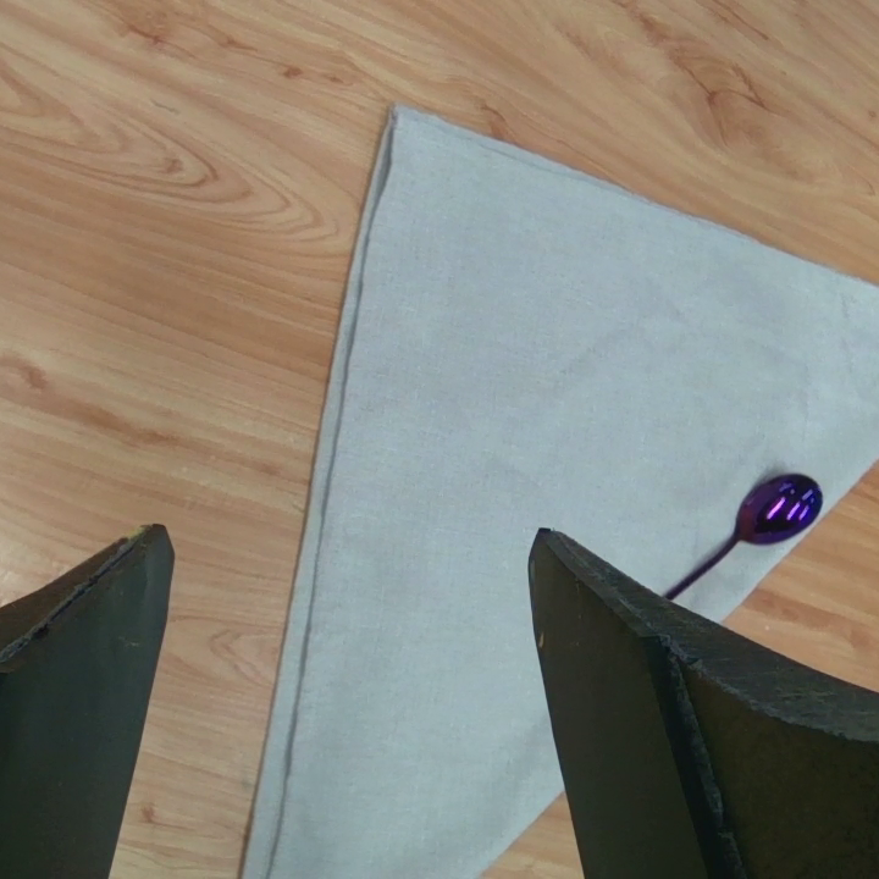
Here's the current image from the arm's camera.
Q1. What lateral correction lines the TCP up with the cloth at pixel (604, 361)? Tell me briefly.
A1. Something like 139 millimetres right.

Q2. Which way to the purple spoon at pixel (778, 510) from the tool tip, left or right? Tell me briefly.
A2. My answer: right.

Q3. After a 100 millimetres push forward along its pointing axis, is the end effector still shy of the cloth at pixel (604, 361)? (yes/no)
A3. Yes.

